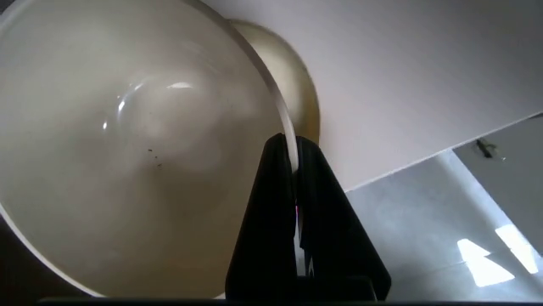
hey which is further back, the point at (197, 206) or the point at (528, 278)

The point at (528, 278).

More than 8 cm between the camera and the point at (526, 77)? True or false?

True.

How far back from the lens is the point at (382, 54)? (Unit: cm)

17.1 cm.

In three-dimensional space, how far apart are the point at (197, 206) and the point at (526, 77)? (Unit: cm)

20.3 cm.

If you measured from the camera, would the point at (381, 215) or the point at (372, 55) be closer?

The point at (372, 55).

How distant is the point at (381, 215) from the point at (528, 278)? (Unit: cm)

26.0 cm.

